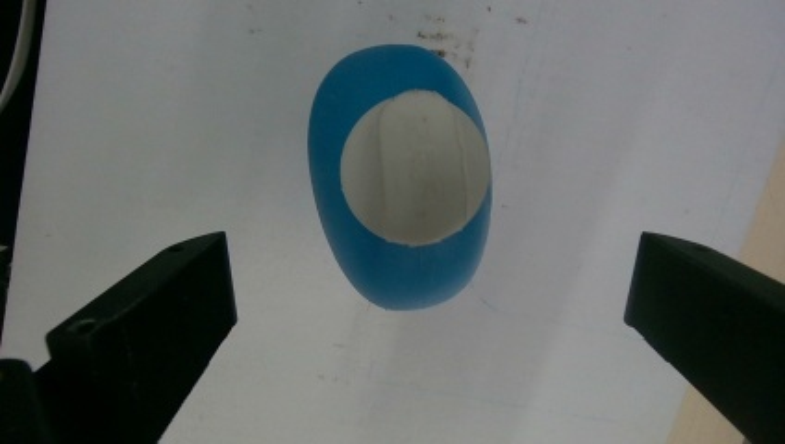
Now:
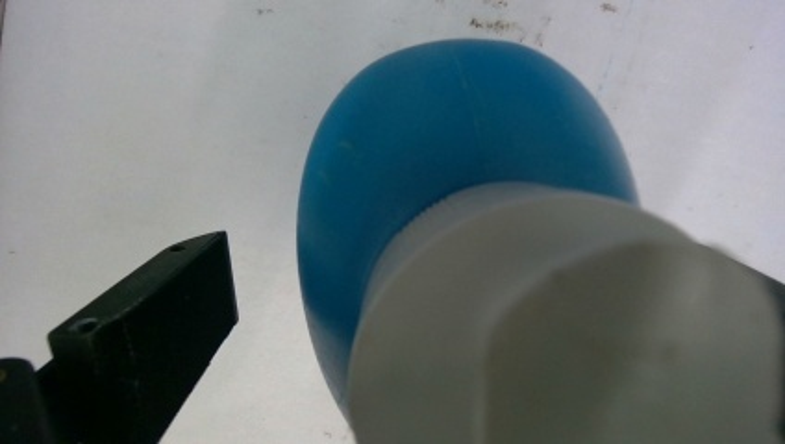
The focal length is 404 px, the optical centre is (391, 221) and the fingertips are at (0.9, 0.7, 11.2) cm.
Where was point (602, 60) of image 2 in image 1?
[520, 60]
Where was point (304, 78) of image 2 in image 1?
[290, 82]
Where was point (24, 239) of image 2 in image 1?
[57, 223]
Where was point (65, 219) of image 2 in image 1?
[93, 205]
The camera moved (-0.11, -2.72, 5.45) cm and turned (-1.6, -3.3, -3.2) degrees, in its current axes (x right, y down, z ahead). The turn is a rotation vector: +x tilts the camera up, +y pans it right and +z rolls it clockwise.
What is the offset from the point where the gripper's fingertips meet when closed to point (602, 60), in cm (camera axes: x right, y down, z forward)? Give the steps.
In image 1: (520, 60)
Lens distortion: small
Corrected for the turn = (520, 60) rotated by (1.6, 3.3, 3.2) degrees = (557, 52)
Disparity in x = 557 − 602 = -45 px
Pixels from centre = 557 − 391 = 166 px
Depth = (focal length × move right − pixels from centre × move ahead) ÷ disparity = (404 × (-0.11) − 166 × 5.45) ÷ (-45) = (-44.44 − 904.7) ÷ (-45) = -949.14 ÷ (-45) = 21.1 cm
Right of the camera = (x − centre x) × depth ÷ focal length = (602 − 391) × 21.1 ÷ 404 = 11.0 cm
Down from the camera = (y − centre y) × depth ÷ focal length = (60 − 221) × 21.1 ÷ 404 = -8.4 cm
From the fingertips = (right, down, depth) − fingertips = (11.0, -8.4, 21.1) − (0.9, 0.7, 11.2) = (10.1, -9.1, 9.9) cm
If I closed now, would that point be between the fingertips? no
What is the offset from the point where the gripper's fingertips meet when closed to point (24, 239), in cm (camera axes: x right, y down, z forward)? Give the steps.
In image 1: (57, 223)
Lens distortion: small
Corrected for the turn = (57, 223) rotated by (1.6, 3.3, 3.2) degrees = (95, 195)
Disparity in x = 95 − 24 = 71 px
Pixels from centre = 95 − 391 = -296 px
Depth = (focal length × move right − pixels from centre × move ahead) ÷ disparity = (404 × (-0.11) − (-296) × 5.45) ÷ 71 = (-44.44 − (-1613.2)) ÷ 71 = 1568.76 ÷ 71 = 22.1 cm
Right of the camera ≈ -20.3 cm
Down from the camera ≈ 1.0 cm
From the fingertips = (right, down, depth) − fingertips = (-20.3, 1.0, 22.1) − (0.9, 0.7, 11.2) = (-21.2, 0.3, 10.9) cm
If I closed now, would that point be between the fingertips? no
